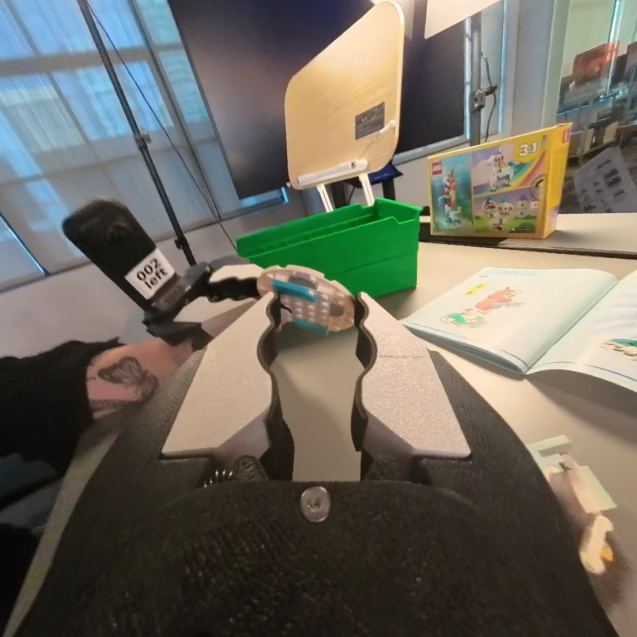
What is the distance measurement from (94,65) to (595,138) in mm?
6082

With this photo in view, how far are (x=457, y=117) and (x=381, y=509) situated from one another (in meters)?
2.46

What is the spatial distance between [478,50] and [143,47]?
2.83m

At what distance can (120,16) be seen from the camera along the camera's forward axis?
202.4 centimetres

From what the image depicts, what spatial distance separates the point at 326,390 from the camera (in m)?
0.24

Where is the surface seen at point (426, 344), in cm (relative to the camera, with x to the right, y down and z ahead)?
(10.5, 2.5, 26.1)

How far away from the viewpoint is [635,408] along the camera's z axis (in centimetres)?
16.0

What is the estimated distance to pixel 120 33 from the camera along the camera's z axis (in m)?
2.05

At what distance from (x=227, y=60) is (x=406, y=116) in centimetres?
110.4

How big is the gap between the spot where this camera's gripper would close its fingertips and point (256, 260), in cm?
19.8

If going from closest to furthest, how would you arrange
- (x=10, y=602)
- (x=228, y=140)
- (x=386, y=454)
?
(x=386, y=454) < (x=10, y=602) < (x=228, y=140)

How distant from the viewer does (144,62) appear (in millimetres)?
2156

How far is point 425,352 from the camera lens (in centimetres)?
9.3

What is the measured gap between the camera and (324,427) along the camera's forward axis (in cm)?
20.5

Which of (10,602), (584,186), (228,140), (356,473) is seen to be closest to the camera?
(356,473)

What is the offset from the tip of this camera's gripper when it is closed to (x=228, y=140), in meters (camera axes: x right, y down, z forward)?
(-0.449, -0.873, 1.178)

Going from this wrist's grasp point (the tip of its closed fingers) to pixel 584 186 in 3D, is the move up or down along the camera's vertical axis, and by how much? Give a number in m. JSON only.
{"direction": "up", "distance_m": 0.860}

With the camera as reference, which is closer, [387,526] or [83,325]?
[387,526]

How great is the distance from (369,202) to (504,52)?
5064mm

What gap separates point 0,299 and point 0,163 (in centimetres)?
102.8

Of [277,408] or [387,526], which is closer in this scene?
[387,526]

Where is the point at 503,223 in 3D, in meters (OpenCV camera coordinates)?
(0.298, -0.154, 0.432)

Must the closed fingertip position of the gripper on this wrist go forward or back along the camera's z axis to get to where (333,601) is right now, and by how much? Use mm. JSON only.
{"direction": "back", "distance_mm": 114}

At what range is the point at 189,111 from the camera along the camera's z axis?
237.1 cm

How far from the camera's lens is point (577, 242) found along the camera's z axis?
359mm

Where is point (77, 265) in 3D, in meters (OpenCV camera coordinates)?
(-2.111, -0.461, 2.344)

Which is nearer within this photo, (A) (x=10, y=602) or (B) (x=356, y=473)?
(B) (x=356, y=473)
